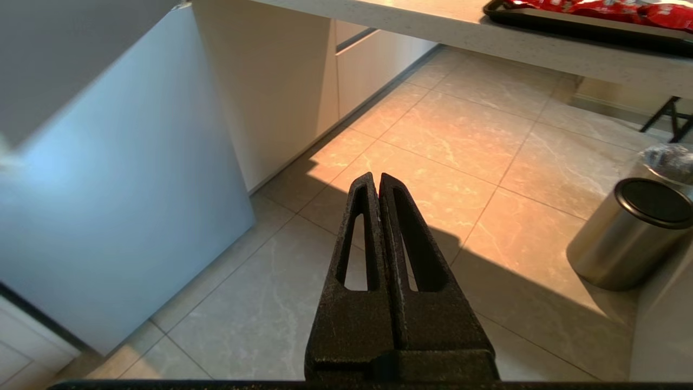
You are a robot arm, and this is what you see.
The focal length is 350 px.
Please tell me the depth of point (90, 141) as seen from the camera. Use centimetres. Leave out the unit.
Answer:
75.2
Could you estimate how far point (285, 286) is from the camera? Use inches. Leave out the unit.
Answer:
47.2
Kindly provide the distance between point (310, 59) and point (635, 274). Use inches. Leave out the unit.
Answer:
53.2
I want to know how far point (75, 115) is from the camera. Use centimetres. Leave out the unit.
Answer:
70.8
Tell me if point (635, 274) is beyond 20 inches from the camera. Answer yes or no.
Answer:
yes
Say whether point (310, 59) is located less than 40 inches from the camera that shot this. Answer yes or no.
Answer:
no
